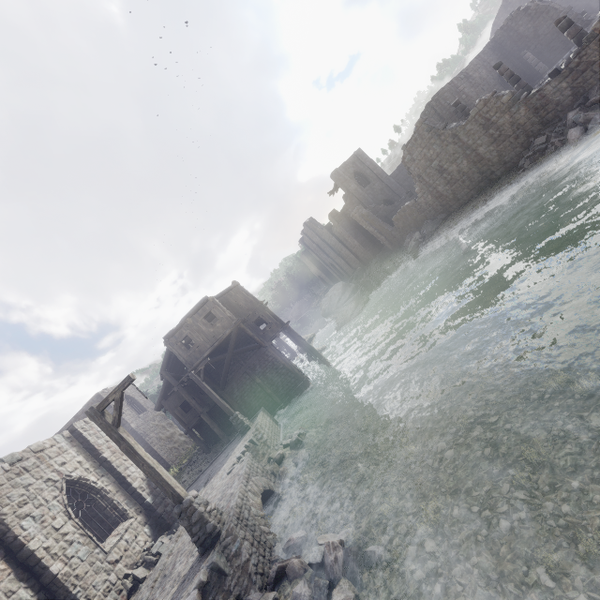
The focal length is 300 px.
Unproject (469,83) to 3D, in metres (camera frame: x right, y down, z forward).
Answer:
(17.49, -22.34, 31.02)

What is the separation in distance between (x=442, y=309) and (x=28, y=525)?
681 inches

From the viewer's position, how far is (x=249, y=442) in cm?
1473

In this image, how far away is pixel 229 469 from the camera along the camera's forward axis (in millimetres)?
13305

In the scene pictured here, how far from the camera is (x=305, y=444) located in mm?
13047

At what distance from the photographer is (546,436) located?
17.1ft

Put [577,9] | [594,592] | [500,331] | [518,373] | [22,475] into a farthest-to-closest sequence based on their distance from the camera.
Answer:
[577,9] > [22,475] > [500,331] > [518,373] > [594,592]

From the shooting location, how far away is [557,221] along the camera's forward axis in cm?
1130

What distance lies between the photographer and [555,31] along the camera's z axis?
28.3 m

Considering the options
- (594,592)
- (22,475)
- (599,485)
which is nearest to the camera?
(594,592)

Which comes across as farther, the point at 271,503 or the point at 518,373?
the point at 271,503

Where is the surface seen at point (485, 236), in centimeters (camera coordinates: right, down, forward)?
(1084, -370, 1756)

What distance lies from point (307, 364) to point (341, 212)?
22.7 metres

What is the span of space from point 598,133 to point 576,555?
17609mm

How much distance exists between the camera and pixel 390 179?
4362 centimetres

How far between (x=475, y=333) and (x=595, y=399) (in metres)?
5.05

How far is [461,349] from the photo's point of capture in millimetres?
9859

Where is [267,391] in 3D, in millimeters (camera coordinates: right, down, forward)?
(-2539, 7174, 23547)

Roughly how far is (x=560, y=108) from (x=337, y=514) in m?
22.2

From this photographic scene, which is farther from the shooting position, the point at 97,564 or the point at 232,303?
the point at 232,303

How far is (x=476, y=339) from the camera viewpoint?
950 centimetres

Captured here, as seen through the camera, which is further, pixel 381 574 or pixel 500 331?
pixel 500 331

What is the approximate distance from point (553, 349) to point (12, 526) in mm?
15809
